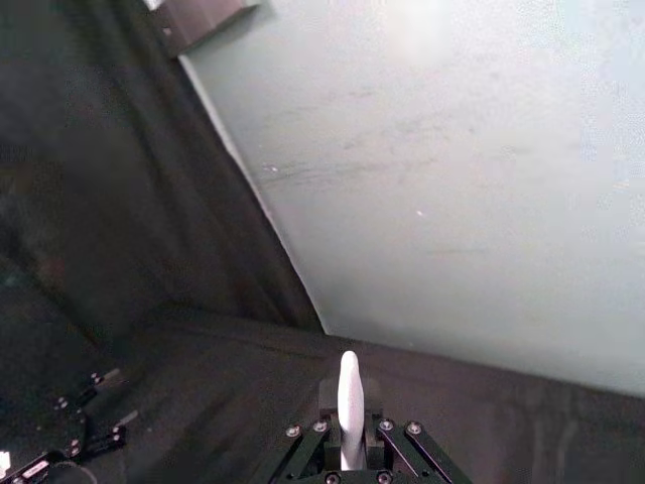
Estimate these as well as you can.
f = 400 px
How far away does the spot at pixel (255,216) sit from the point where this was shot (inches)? Roughly 38.8 inches
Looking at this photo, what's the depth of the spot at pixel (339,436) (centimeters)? Roughly 13.0 centimeters
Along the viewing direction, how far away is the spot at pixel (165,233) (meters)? Roughly 0.945 meters
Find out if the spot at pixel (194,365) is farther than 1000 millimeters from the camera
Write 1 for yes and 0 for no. 0
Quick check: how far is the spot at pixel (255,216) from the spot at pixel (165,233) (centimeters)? Roughly 21.6 centimeters
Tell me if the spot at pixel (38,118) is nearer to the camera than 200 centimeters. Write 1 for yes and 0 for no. 1
